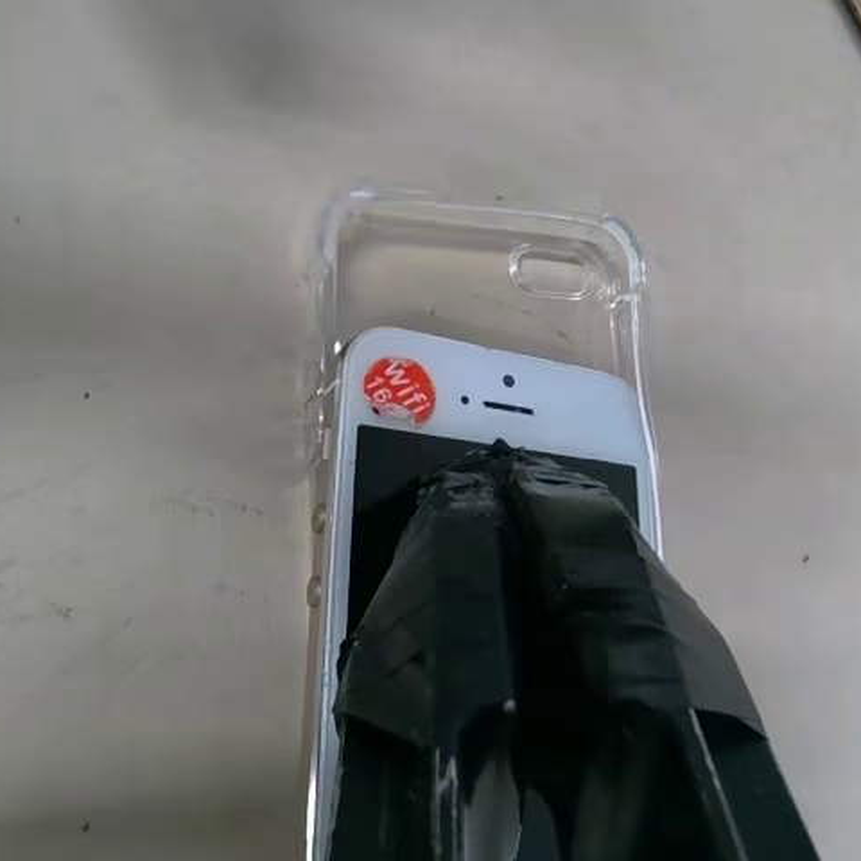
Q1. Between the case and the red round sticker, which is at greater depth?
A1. the case

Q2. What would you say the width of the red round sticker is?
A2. 0.4 in

